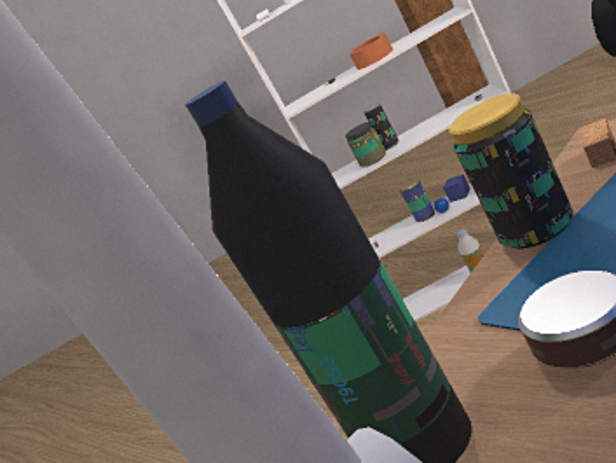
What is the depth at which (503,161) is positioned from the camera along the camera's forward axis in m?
0.69

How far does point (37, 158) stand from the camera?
0.24 m

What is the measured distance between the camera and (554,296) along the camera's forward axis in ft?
1.87

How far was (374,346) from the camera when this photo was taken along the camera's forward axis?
1.581 feet

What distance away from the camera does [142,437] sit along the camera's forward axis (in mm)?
2528

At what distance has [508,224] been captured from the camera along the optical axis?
0.72 m

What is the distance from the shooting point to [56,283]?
0.25 metres
